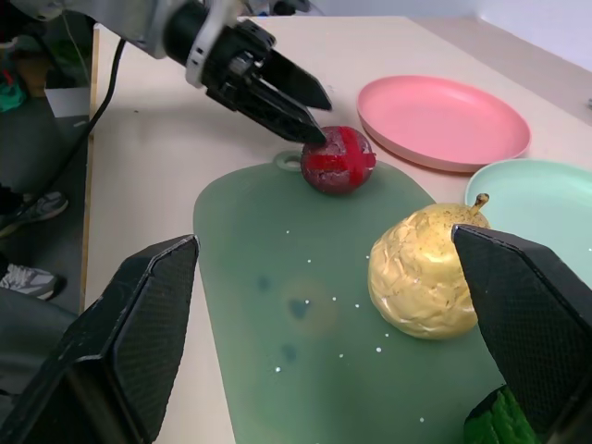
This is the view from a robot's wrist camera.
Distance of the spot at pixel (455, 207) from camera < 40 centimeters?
yes
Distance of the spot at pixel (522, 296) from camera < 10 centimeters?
yes
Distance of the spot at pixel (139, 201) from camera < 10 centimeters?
no
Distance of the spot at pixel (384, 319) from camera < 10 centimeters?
no
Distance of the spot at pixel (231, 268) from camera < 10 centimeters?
no
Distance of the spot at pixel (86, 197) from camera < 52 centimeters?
yes
